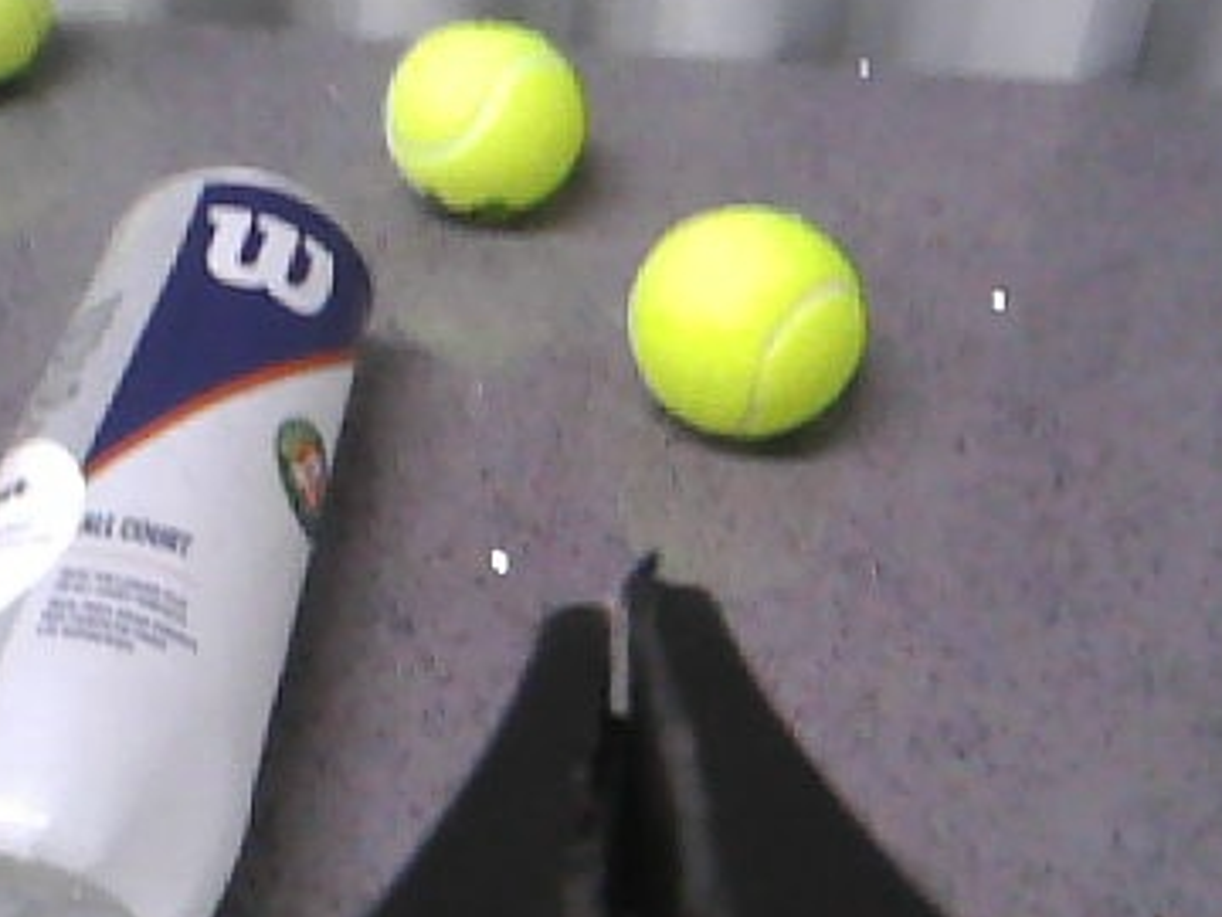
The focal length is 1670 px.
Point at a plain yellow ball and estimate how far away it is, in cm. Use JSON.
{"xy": [741, 310], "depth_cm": 45.3}
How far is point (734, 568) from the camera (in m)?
0.443
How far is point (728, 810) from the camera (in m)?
0.084
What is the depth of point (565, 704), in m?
0.096
